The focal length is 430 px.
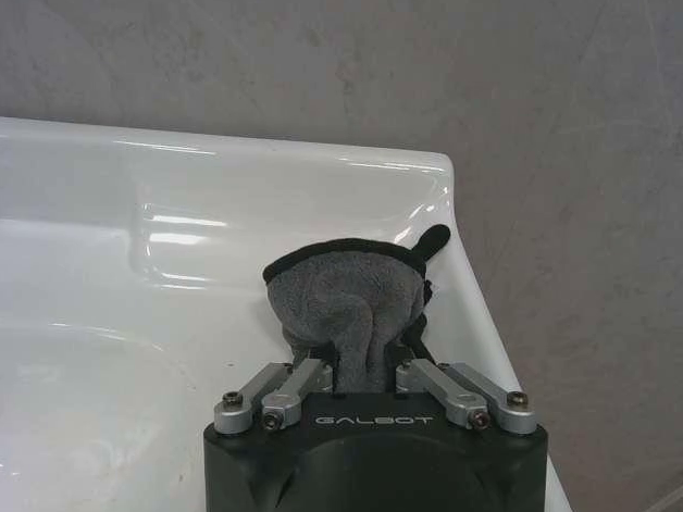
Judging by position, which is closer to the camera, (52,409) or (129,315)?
(52,409)

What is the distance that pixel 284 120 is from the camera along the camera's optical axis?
301mm

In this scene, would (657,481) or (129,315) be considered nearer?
(129,315)

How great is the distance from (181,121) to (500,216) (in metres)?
0.267

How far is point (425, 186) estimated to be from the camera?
0.961 ft

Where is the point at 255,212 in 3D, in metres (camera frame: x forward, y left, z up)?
(0.293, 0.060, 0.030)

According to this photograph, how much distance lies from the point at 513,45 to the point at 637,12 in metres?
0.078

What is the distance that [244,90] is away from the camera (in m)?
0.286

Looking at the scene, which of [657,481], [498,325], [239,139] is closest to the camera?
[239,139]

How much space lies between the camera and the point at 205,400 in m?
0.221

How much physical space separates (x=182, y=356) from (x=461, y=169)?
24.4 centimetres

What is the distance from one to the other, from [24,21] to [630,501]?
1068 millimetres

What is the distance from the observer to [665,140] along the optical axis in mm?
328

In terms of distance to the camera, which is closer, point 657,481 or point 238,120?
point 238,120

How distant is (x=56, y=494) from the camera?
0.640ft

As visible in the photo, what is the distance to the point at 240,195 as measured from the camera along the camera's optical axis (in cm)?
29.0

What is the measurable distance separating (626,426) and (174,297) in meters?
0.646

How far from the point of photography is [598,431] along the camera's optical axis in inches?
23.56

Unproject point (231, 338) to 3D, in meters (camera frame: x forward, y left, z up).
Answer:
(0.248, 0.065, -0.049)

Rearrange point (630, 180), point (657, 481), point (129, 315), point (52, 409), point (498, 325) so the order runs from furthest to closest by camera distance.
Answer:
point (657, 481) → point (498, 325) → point (630, 180) → point (129, 315) → point (52, 409)

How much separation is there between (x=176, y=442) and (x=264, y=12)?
9.88 inches

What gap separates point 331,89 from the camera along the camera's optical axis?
289 mm

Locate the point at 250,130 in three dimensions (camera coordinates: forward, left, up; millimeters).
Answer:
(303, 66, 90)
